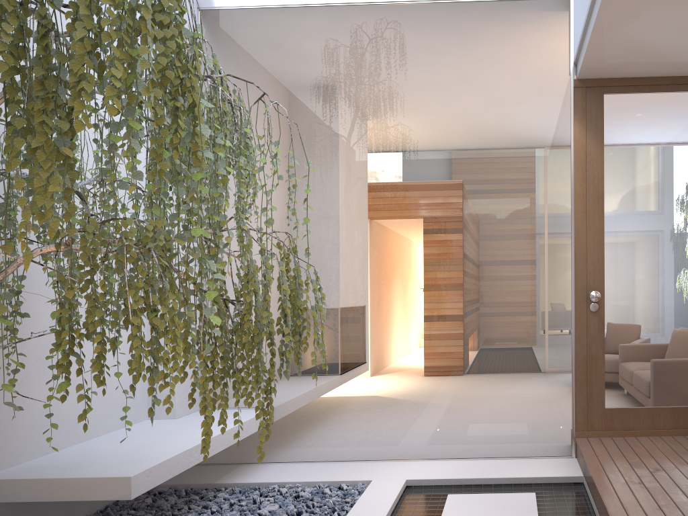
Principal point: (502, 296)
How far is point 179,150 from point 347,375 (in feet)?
8.91

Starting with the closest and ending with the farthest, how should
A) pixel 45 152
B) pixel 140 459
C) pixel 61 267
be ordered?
pixel 45 152, pixel 61 267, pixel 140 459

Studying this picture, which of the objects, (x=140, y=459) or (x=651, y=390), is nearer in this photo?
(x=140, y=459)

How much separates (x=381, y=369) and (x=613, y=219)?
74.6 inches

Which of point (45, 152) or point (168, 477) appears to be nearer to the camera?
point (45, 152)

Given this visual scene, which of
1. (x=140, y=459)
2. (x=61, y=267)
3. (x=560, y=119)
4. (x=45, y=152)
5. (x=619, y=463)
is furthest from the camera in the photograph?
(x=560, y=119)

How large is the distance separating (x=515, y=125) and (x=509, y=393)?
1.85 meters

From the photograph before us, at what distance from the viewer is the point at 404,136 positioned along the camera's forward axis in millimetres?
3896

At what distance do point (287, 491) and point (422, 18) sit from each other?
10.5ft

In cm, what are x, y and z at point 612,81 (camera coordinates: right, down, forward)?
(72, -147, 386)

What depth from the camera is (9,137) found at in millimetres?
1089

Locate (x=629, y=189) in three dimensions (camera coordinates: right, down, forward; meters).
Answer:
(0.86, -0.73, 3.88)

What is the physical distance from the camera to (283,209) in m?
3.91

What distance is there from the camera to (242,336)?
1909 mm

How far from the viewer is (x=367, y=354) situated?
154 inches

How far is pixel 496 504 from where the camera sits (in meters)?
3.07

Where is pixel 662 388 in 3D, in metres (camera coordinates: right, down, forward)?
(1.11, 0.64, 3.89)

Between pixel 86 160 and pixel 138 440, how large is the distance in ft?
5.17

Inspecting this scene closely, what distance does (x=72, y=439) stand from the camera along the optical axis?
119 inches

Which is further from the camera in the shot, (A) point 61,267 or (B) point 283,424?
(B) point 283,424

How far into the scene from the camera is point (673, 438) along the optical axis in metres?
3.81

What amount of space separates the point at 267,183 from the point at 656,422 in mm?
3184

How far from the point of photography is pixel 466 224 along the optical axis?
390 cm
